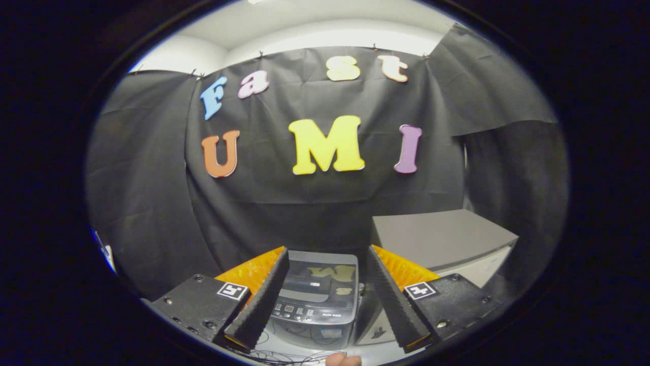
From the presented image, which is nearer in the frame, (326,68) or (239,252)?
(326,68)

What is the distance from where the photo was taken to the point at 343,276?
479mm

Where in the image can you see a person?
(343, 359)

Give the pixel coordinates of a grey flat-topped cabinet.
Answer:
(442,239)

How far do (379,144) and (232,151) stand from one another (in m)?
0.762

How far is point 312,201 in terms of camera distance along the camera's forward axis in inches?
30.36

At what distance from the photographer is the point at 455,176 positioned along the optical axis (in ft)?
2.286

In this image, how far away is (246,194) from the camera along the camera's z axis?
2.571ft

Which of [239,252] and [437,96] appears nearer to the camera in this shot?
[437,96]

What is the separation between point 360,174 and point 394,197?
212mm

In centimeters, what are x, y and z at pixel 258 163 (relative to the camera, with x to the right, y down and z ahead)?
(-35.6, -12.4, 76.2)

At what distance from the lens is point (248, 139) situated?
74.8 centimetres

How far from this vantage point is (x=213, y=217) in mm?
804

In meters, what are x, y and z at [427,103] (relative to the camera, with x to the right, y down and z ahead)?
(0.543, -0.516, 0.676)

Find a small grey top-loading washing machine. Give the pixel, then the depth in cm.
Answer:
(318, 294), 39.4 cm

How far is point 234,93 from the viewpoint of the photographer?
70.7 centimetres

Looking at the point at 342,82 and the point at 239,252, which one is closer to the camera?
the point at 342,82

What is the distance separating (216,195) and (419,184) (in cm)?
111.5

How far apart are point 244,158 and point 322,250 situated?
0.684 meters

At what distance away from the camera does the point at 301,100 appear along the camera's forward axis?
0.704 metres
